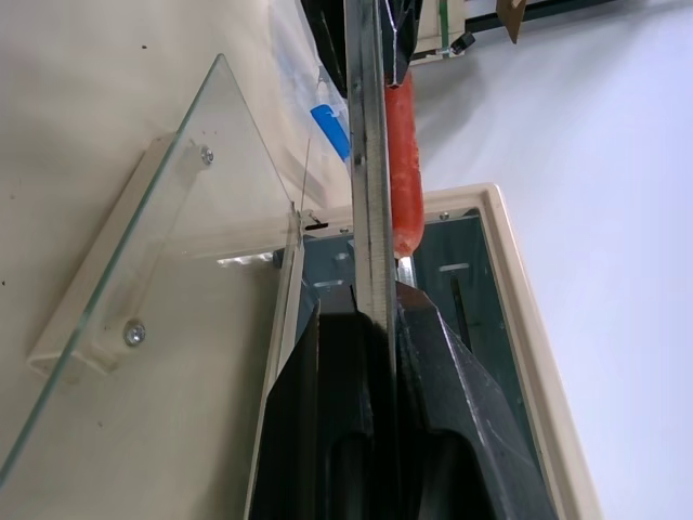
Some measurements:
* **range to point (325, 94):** 25.5 in
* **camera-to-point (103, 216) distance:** 7.5 in
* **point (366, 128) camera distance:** 3.0 in
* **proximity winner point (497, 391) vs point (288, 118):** Point (497, 391)
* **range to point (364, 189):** 3.0 in
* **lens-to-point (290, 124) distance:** 19.5 in
